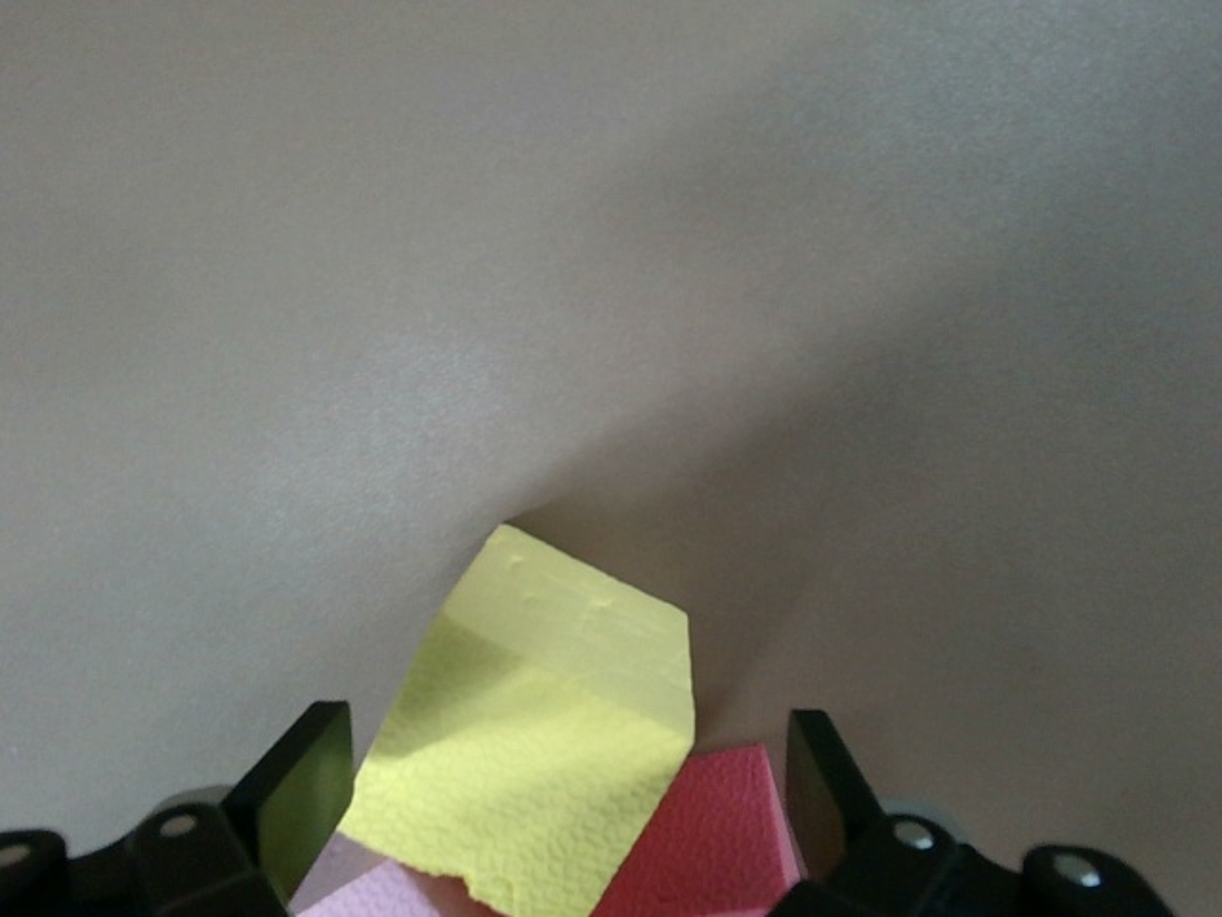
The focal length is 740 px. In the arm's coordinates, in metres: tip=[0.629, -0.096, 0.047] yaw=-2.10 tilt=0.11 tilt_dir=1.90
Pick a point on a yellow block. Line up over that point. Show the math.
Yellow block: pixel (547, 746)
Going straight down, the gripper lands at: (570, 746)
Offset right in the image ≈ -0.003 m
Offset up in the image ≈ 0.007 m
Image right, in the arm's axes = (cos(yaw), sin(yaw)) = (cos(-2.10), sin(-2.10)) = (-0.505, -0.863)
Image up, in the arm's axes = (-sin(yaw), cos(yaw)) = (0.863, -0.505)
Move = offset right · image right + offset up · image up = -0.003 · (-0.505, -0.863) + 0.007 · (0.863, -0.505) = (0.008, -0.001) m
New position = tip + move = (0.629, -0.096) + (0.008, -0.001) = (0.637, -0.097) m
Distance to move = √(0.008² + (-0.001)²) = 0.008 m
Lined up before moving (within 0.02 m)? 0.008 < 0.02, so yes
